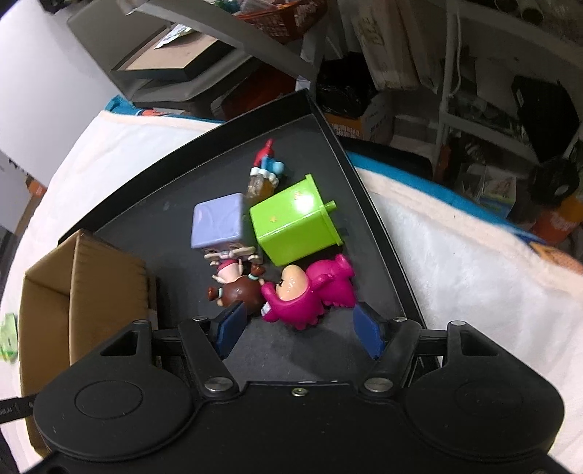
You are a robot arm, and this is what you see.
Do you see a lavender cube anywhere?
Yep
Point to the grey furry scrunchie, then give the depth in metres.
Grey furry scrunchie not visible
How far is the green cube from me, looking through this camera? [metres] Number only.
0.163
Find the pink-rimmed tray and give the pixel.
Not visible
Give a pixel on a brown figurine, and its distance along the optical axis in metres.
[238, 291], 0.178 m
